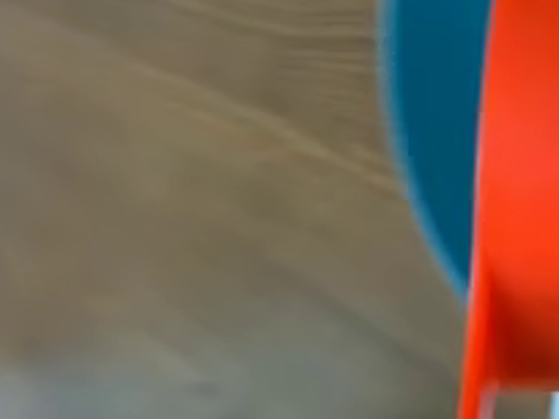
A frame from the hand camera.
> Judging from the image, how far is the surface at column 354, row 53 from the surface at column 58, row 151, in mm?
Close to 367 millimeters.
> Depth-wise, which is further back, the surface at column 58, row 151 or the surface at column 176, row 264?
The surface at column 58, row 151 is the more distant one.
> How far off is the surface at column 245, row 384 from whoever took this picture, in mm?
Roughly 494 millimeters from the viewpoint.
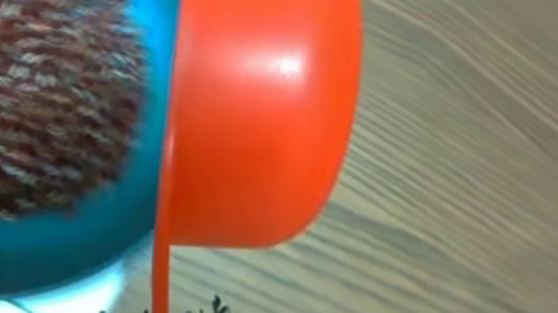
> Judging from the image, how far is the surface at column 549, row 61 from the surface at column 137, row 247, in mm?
Close to 277 millimeters.
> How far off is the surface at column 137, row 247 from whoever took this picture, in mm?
Roughly 193 millimeters from the viewpoint.
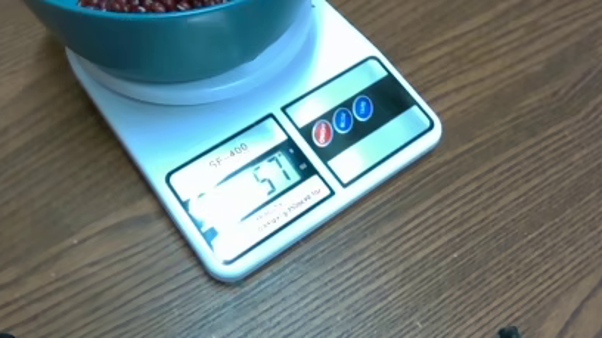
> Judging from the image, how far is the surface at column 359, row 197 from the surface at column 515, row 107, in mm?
Close to 125 millimeters.
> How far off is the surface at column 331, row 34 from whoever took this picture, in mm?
Roughly 288 millimeters from the viewpoint.
